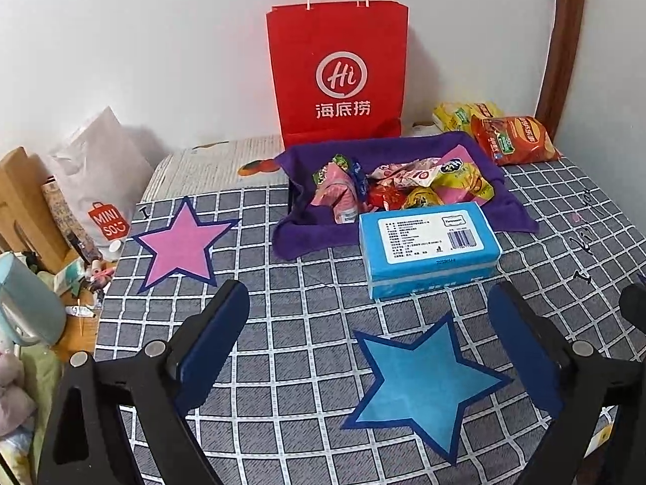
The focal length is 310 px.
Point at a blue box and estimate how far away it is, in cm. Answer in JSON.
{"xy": [422, 248], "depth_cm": 33.3}
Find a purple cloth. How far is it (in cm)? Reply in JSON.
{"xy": [311, 228], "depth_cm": 38.1}
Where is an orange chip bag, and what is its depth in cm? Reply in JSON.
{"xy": [512, 140], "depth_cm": 54.7}
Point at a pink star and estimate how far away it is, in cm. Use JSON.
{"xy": [179, 246], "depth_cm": 39.1}
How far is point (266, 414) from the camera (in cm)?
22.9
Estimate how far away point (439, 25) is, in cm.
57.2
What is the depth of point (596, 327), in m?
0.287
